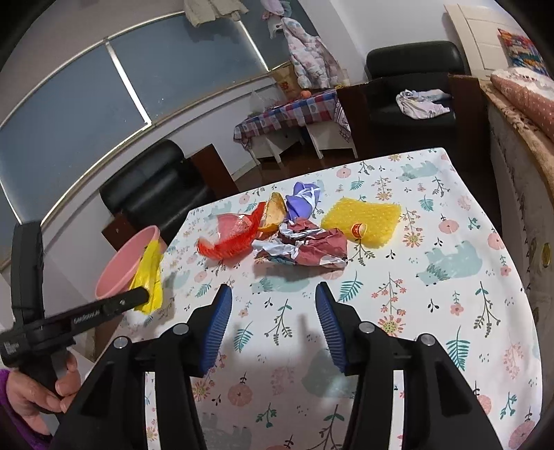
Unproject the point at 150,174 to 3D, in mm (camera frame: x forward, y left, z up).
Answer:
(1449, 996, 479)

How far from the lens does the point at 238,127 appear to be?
6.576ft

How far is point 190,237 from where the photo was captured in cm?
38.4

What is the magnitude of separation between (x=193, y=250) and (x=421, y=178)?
0.365 meters

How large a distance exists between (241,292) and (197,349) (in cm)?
15.6

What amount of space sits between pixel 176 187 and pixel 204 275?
1480 mm

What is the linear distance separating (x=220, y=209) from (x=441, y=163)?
0.387 meters

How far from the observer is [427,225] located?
0.173 m

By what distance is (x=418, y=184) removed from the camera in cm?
22.0

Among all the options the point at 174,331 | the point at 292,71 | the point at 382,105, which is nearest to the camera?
the point at 174,331

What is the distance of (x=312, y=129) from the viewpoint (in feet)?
4.926

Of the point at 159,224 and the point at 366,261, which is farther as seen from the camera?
the point at 159,224

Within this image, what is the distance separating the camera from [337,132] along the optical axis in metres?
1.374

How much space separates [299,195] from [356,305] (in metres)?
0.168

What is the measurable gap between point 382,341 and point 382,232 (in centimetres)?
13.9

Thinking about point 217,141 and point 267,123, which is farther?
point 217,141

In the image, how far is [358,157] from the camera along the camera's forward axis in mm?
1343

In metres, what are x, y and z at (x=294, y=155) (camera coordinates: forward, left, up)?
(2.027, -0.191, 0.796)

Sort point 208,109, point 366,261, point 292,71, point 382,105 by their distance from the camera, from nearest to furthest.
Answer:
point 366,261
point 382,105
point 292,71
point 208,109

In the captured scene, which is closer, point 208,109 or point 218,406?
point 218,406

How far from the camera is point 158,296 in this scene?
0.209 metres

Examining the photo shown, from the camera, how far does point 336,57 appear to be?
1276 millimetres

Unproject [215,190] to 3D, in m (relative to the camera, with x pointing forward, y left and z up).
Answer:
(1.322, 0.384, 0.284)
